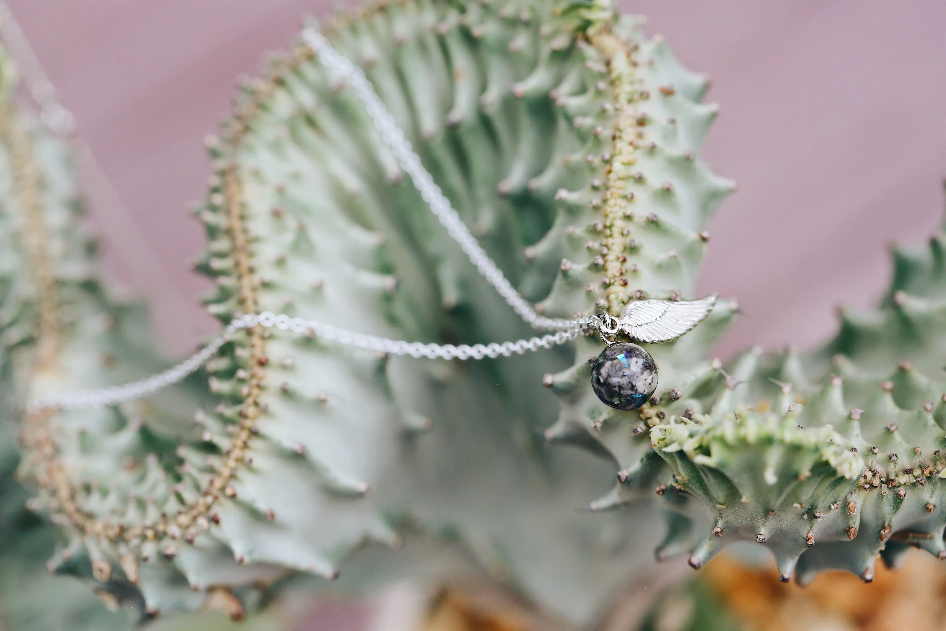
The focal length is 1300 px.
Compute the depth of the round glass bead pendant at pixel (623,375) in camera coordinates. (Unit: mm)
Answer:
213 mm
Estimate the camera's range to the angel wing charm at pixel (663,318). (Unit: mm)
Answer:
220 mm
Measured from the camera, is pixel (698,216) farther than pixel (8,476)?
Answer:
no
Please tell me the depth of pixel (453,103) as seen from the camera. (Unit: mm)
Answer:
266 mm
